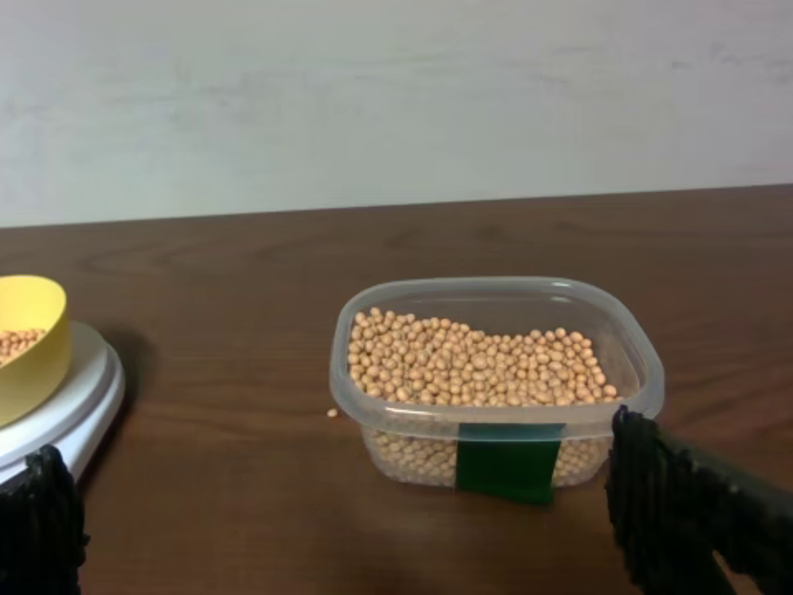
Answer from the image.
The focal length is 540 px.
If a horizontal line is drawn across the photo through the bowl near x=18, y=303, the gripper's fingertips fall below it.
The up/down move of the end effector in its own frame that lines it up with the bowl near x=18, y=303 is 9 cm down.
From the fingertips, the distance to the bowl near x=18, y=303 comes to 35 cm.
